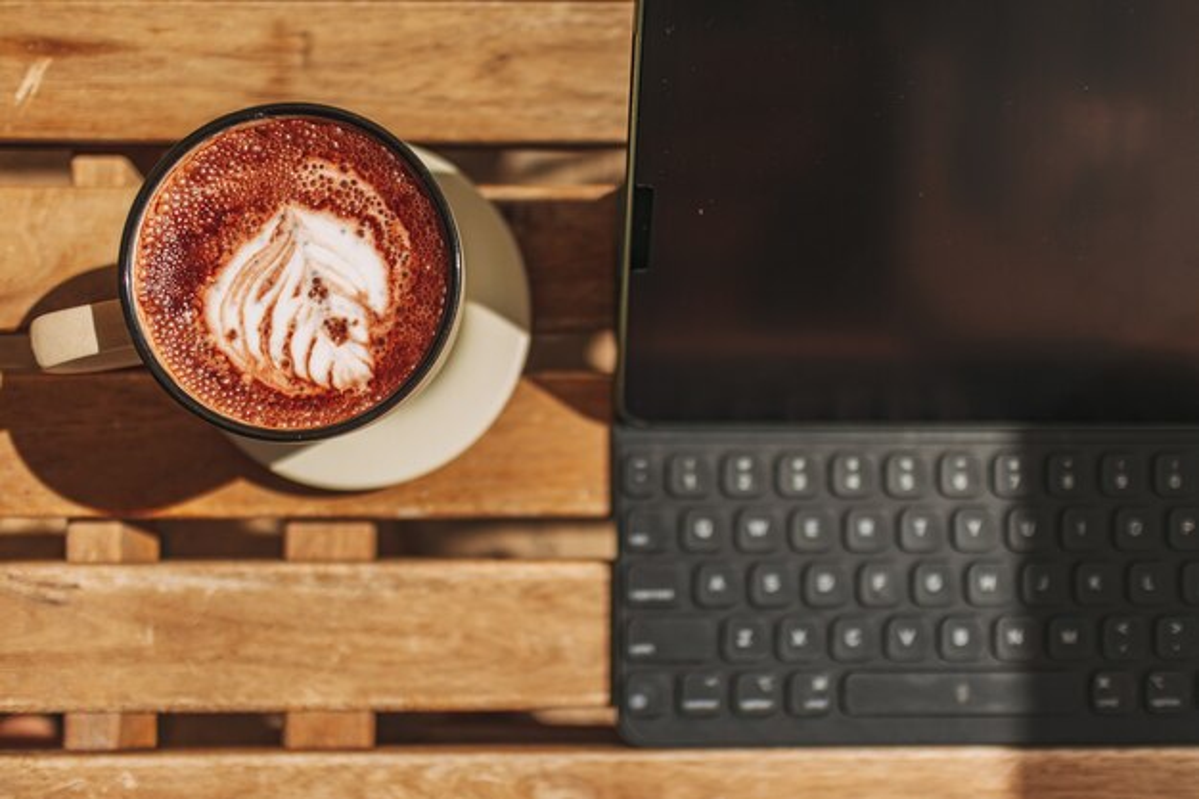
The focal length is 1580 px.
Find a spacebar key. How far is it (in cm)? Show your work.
Position in the image: (964, 694)
Edge pixels: (845, 696), (1085, 694)
Size in pixels = sqrt((1085 - 845)^2 + (696 - 694)^2) = 240 px
Physical size: about 8.0 cm
Distance = focal length * physical size / size in pixels = 1580 * 8.0 / 240 = 52.7 cm
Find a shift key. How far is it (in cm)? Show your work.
Position in the image: (671, 640)
Edge pixels: (625, 640), (715, 640)
Size in pixels = 715 - 625 = 90 px
Physical size: about 3.0 cm
Distance = focal length * physical size / size in pixels = 1580 * 3.0 / 90 = 52.7 cm
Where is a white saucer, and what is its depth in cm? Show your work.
Position in the image: (456, 380)
Edge pixels: (353, 487), (514, 242)
Size in pixels = sqrt((514 - 353)^2 + (487 - 242)^2) = 293 px
Physical size: about 9.7 cm
Distance = focal length * physical size / size in pixels = 1580 * 9.7 / 293 = 52.3 cm
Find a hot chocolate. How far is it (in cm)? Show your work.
Position in the image: (292, 274)
Edge pixels: (135, 305), (445, 240)
Size in pixels = sqrt((445 - 135)^2 + (305 - 240)^2) = 317 px
Physical size: about 9.5 cm
Distance = focal length * physical size / size in pixels = 1580 * 9.5 / 317 = 47.4 cm
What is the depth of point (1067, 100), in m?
0.427
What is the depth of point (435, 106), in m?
0.532
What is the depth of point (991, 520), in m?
0.530
